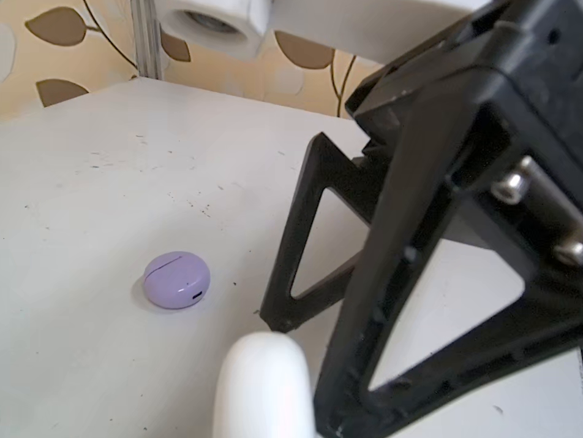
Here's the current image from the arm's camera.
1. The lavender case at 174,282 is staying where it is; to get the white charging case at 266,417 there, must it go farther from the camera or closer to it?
farther
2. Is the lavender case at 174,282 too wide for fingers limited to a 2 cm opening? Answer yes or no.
Yes.
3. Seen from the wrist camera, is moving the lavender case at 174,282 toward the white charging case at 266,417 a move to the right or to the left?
right
